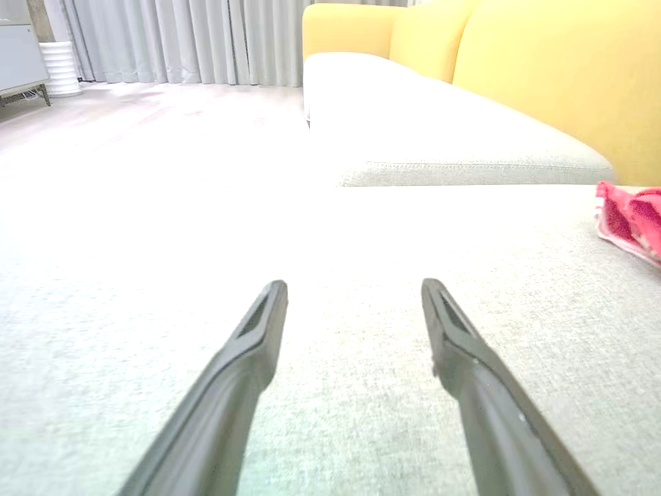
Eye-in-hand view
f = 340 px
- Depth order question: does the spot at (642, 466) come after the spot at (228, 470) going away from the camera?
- yep
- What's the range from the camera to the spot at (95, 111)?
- That's 2201 millimetres.
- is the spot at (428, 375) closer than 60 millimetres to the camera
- nope
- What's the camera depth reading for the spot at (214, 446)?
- 58 millimetres.
